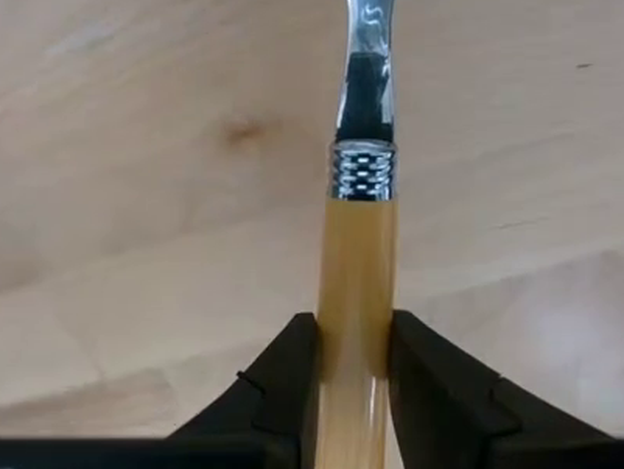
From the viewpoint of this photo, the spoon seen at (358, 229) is 4 in away.
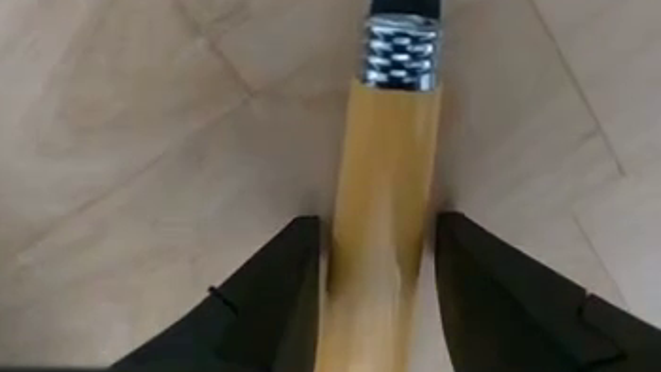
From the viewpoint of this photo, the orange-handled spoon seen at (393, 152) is 4 in away.
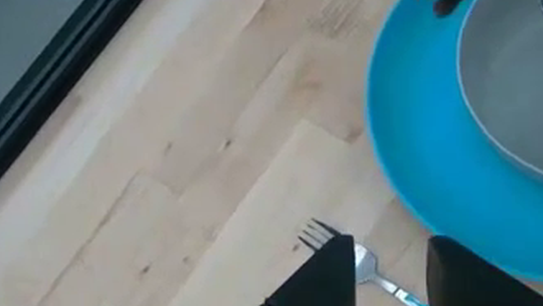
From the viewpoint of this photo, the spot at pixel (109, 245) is 17 in away.
